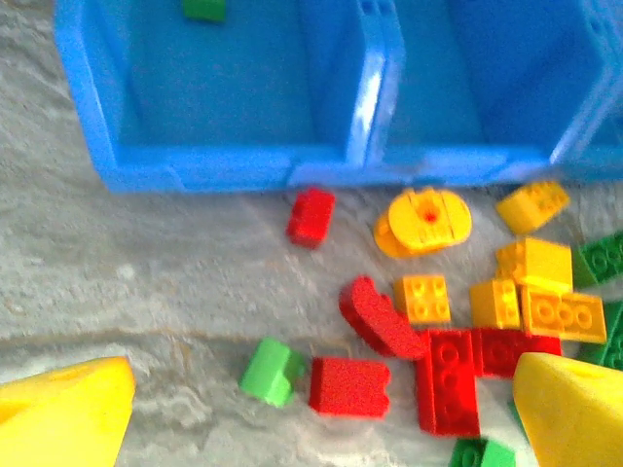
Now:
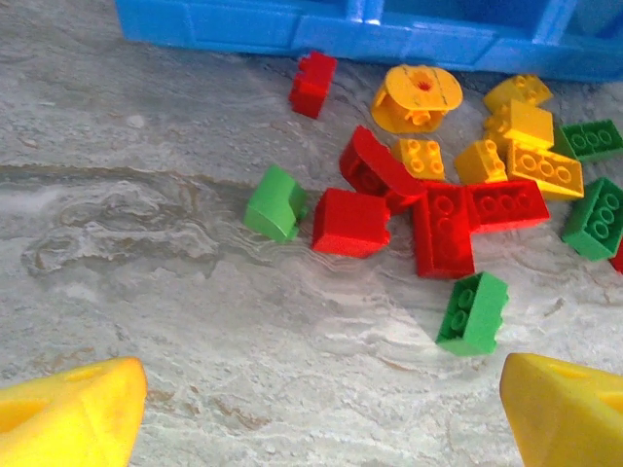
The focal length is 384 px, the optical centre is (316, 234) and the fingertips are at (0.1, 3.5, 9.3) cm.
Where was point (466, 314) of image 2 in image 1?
out of view
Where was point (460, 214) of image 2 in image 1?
[466, 364]
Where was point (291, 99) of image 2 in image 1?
[288, 231]
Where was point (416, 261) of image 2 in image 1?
[418, 413]
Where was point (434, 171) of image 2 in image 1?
[439, 315]
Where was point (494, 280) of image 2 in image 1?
[500, 449]
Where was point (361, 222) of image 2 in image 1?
[357, 393]
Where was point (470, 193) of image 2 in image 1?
[479, 336]
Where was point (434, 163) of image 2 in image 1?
[440, 306]
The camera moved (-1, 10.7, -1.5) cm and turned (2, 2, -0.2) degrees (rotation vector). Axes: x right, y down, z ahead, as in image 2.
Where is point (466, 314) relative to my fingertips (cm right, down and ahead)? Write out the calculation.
In image 1: out of view, so can't triangulate
Depth ≈ 23.5 cm
Right of the camera ≈ 9.3 cm
Down from the camera ≈ 5.0 cm
Offset = (right, down, depth) - fingertips = (9.3, 5.0, 23.5) - (0.1, 3.5, 9.3) = (9.2, 1.5, 14.2) cm
Is that point where the fingertips would close? no
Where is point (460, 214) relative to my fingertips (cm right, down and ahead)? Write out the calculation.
In image 1: (466, 364)
Lens distortion: small
With the camera's turn undone = (466, 364) rotated by (-2, -2, 0.2) degrees = (452, 378)
Shift in y = 378 - 214 = 164 px
Pixels from centre = 378 - 234 = 144 px
Depth = (focal length × move down - pixels from centre × move ahead) / shift = (384 × 10.7 - 144 × (-1.5)) / 164 = (4108.8 - (-216)) / 164 = 4324.8 / 164 = 26.4 cm
Right of the camera = (x - centre x) × depth / focal length = (460 - 316) × 26.4 / 384 = 9.9 cm
Down from the camera = (y - centre y) × depth / focal length = (214 - 234) × 26.4 / 384 = -1.4 cm
Offset = (right, down, depth) - fingertips = (9.9, -1.4, 26.4) - (0.1, 3.5, 9.3) = (9.8, -4.9, 17.1) cm
Is that point where the fingertips would close? no
